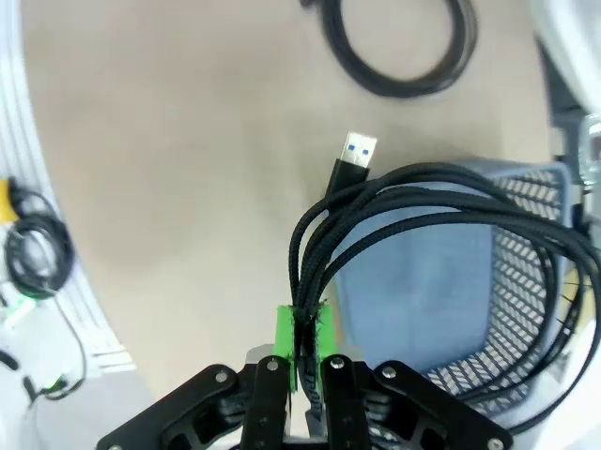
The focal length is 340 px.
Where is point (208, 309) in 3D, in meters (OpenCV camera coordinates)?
(-0.104, 0.088, 0.369)

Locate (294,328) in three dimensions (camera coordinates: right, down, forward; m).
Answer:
(-0.003, 0.039, 0.133)

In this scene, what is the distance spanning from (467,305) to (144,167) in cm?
41.4

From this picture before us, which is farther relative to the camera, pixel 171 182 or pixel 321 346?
pixel 171 182

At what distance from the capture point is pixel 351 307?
0.380 m

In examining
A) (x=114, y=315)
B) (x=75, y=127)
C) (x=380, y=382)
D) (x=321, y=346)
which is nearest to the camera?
(x=380, y=382)

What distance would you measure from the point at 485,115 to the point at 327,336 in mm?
331

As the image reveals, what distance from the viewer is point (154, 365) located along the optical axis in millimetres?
389

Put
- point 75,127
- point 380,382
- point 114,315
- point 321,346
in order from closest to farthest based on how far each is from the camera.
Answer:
point 380,382 → point 321,346 → point 75,127 → point 114,315

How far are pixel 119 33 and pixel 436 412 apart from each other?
0.383m

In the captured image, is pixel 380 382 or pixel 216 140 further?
pixel 216 140

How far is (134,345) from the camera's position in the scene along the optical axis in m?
0.377

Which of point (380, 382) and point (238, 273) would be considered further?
point (238, 273)

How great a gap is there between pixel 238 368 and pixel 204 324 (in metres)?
0.076

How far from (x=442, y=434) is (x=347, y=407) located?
0.090 feet

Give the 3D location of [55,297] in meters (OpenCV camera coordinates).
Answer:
(-0.428, 0.115, 0.478)

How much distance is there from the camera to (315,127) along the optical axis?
0.318 metres

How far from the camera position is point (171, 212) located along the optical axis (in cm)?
33.1

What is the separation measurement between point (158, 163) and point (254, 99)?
11.4cm

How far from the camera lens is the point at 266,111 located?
0.309m

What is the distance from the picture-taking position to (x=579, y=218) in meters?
1.292

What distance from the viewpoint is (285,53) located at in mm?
293

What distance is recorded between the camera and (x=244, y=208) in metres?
0.337
